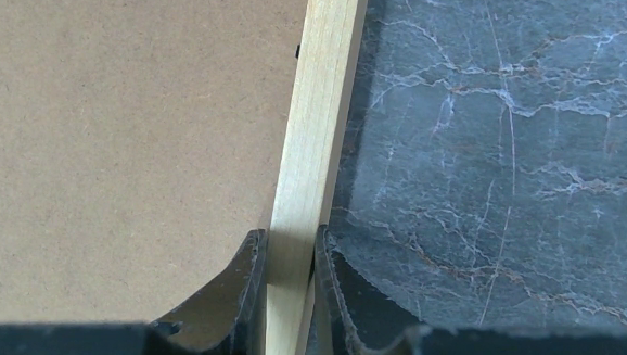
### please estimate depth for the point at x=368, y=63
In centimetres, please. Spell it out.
fifteen centimetres

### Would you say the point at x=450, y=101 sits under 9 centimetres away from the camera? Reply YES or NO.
NO

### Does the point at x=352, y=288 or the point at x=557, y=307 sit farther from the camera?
the point at x=557, y=307

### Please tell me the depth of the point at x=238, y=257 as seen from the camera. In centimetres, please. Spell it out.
eleven centimetres

